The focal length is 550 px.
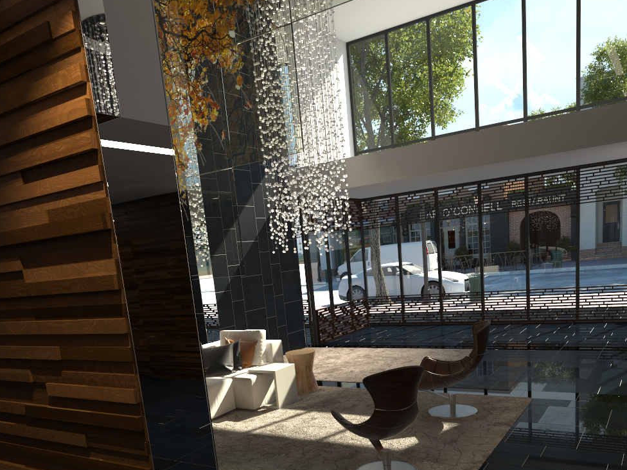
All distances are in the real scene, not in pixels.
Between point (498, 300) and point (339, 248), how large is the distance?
11.1 ft

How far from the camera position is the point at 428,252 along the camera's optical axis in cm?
1185

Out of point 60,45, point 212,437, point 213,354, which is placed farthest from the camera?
point 213,354

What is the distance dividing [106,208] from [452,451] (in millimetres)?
3663

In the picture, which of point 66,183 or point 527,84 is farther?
point 527,84

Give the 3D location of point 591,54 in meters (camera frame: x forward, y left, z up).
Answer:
(10.35, -4.68, 2.92)

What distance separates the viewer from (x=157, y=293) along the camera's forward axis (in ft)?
6.19

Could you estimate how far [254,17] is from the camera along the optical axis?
2.99m

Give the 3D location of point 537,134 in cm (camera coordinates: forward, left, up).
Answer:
(856, -321, 139)

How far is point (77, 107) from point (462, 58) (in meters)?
10.7

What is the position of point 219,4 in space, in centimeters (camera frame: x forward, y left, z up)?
(310, 47, 111)

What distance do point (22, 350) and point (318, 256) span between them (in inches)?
358

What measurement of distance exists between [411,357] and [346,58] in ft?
22.9

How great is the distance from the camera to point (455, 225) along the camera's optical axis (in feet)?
37.9

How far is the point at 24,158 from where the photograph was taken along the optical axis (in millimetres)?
1950

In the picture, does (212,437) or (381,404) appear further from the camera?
(381,404)

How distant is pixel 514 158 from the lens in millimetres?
8717

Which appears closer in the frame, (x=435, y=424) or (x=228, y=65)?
(x=228, y=65)

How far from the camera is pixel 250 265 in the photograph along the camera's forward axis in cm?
924

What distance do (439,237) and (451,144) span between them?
2.92 meters

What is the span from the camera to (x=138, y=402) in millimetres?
1748

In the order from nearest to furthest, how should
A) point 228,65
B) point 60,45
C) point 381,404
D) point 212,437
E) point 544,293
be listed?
point 60,45 → point 212,437 → point 228,65 → point 381,404 → point 544,293

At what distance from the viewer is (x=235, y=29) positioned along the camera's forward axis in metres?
3.05
